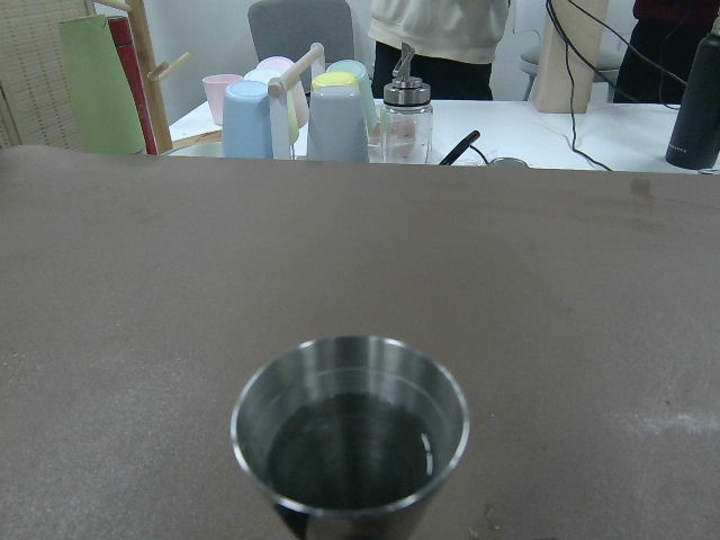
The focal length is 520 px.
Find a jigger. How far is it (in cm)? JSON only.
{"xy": [351, 426], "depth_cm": 12.5}
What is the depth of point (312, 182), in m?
0.498
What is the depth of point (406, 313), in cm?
32.3
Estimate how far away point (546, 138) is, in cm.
92.5
